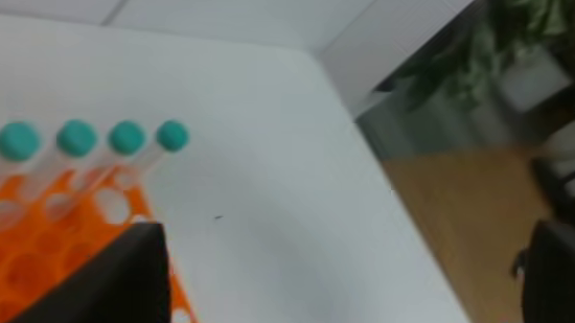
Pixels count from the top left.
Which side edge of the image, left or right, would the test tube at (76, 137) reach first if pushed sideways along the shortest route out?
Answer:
left
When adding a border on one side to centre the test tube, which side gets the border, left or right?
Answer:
left
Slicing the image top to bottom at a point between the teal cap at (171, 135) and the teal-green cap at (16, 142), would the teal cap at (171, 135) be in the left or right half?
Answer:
right
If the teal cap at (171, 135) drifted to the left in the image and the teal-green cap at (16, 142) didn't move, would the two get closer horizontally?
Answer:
yes
